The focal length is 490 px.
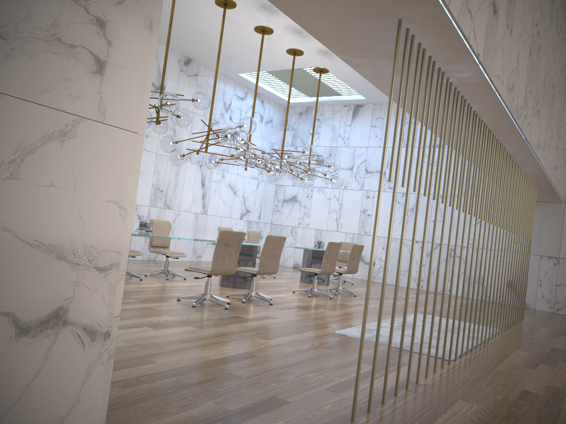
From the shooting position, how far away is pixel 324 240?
14.4 m

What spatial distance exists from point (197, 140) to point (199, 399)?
10126 millimetres

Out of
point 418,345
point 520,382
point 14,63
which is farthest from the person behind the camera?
point 418,345

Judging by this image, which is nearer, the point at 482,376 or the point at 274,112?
the point at 482,376

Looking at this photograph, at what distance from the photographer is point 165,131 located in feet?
24.6

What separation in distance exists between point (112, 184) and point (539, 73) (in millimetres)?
6471

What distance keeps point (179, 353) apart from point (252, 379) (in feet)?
2.47

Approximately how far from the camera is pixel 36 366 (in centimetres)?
95

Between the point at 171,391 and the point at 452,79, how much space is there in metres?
3.22

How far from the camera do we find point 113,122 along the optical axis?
1041mm

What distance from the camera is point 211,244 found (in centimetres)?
1327

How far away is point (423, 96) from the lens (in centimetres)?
463

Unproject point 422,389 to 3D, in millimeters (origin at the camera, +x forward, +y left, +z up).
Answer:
(3762, -1067, -1364)

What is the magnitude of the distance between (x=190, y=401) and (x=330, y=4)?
2.56m

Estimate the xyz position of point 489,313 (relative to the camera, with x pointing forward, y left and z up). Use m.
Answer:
(9.42, -3.98, -1.95)

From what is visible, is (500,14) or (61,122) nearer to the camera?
(61,122)

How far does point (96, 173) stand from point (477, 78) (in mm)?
3700

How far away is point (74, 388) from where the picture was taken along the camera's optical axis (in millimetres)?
1018

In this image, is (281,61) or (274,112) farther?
(274,112)

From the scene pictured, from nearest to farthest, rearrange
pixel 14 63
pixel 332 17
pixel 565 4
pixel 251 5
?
pixel 14 63 < pixel 332 17 < pixel 565 4 < pixel 251 5

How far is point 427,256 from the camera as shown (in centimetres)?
1272

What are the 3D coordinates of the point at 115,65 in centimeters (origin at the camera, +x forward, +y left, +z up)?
(104, 35, 31)

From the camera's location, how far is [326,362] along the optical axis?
4.21 m
